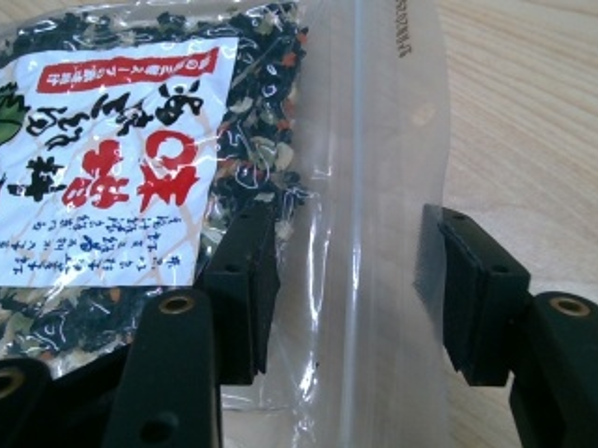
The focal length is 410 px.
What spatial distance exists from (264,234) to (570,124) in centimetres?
12.5

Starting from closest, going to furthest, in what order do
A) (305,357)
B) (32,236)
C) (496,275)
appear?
(496,275) < (305,357) < (32,236)

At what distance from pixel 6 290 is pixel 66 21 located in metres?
0.113

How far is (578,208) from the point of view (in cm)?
13.1

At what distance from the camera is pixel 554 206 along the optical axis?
13.2 cm

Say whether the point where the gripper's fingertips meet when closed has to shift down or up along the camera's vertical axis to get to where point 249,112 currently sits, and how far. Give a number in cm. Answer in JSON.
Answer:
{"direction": "up", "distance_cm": 4.3}

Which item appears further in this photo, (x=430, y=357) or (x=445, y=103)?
(x=445, y=103)

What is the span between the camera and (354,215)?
14.0 centimetres

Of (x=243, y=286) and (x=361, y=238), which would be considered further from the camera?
(x=361, y=238)

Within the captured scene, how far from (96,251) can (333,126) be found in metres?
0.093

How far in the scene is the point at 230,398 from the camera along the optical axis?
0.101 meters

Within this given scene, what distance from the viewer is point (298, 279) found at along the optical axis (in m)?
0.118

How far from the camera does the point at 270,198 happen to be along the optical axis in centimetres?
11.4

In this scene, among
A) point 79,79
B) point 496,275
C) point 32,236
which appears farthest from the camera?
point 79,79

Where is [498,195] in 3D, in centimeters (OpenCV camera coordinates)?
(6.8, -1.0, 13.6)

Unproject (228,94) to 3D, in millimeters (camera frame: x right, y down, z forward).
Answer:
(-23, -43, 137)

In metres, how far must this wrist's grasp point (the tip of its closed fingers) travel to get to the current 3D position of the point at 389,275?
0.016

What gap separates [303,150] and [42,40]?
0.118m

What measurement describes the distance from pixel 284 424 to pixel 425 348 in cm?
4.1

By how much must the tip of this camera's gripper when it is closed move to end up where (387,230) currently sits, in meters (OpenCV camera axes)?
(0.015, -0.004, 0.016)

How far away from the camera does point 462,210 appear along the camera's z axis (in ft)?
0.448

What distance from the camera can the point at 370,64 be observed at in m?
0.163

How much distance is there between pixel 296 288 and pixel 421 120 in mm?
81

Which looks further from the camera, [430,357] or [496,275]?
[430,357]

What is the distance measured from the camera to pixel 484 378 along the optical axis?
77 mm

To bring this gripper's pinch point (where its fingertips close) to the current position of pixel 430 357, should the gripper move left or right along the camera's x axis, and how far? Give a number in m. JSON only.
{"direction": "right", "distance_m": 0.023}

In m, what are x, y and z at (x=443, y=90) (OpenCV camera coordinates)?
(0.056, -0.051, 0.154)
